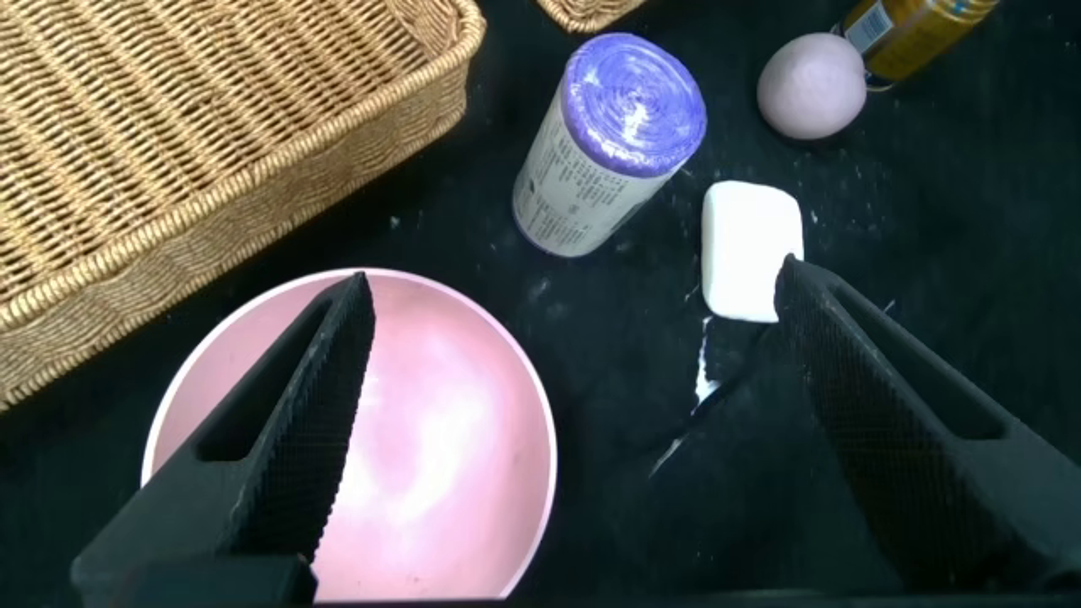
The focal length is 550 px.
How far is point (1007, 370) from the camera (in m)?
0.373
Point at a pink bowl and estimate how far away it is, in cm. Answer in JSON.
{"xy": [441, 509], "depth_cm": 26.7}
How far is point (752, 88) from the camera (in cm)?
38.8
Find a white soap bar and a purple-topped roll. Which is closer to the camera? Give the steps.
White soap bar: pixel (752, 222), depth: about 33.4 cm
Purple-topped roll: pixel (620, 134), depth: about 21.7 cm
Compare the depths: 21.7 < 33.4
Answer: purple-topped roll
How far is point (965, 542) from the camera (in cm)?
7.0
